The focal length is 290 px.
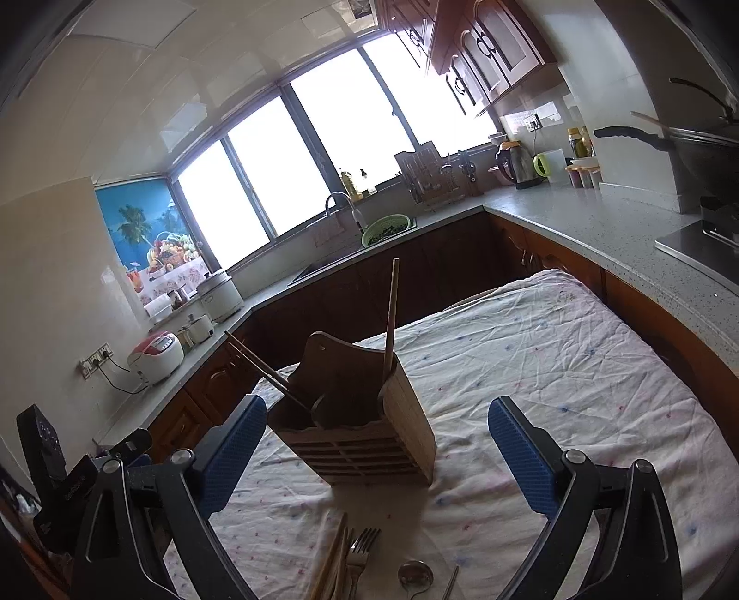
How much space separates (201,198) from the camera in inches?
81.51

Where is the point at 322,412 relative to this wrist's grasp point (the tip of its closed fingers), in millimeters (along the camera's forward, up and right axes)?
(132, -56, -52)

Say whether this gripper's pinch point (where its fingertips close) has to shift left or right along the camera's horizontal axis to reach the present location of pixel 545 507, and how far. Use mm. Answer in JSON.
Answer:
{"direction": "right", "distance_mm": 48}

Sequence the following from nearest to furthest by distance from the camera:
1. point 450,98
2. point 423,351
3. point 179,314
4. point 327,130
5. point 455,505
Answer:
point 455,505 < point 423,351 < point 450,98 < point 179,314 < point 327,130

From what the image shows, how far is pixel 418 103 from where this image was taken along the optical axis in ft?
5.314

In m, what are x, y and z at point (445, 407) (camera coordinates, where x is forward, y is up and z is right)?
(0.365, -0.123, 0.096)

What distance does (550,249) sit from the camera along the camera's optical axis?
0.670 meters

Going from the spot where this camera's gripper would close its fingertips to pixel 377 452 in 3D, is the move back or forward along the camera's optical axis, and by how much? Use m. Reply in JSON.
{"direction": "forward", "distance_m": 0.129}

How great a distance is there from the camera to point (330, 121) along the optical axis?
1748mm

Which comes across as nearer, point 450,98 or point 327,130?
point 450,98

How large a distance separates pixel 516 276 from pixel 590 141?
27.62 inches

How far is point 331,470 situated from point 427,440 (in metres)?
0.120

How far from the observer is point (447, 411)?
35.9cm

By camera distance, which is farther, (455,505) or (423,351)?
(423,351)

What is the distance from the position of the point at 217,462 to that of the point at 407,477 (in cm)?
25.5

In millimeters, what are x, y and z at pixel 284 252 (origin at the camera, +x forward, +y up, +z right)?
(2057, 490, -690)

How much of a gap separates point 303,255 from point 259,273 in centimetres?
44.9

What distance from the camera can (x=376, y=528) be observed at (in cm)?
24.5

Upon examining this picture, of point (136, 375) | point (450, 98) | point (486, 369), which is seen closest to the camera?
point (486, 369)

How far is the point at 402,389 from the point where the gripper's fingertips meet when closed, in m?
0.143

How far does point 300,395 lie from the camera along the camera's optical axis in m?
0.318

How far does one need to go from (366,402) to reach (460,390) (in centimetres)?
16.1

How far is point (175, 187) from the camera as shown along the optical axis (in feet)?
6.446

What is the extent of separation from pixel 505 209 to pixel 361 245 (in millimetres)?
958

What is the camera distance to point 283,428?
11.21 inches

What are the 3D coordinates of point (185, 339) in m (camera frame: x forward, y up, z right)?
(1.385, -0.133, -1.103)

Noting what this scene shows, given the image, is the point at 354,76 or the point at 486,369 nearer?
the point at 486,369
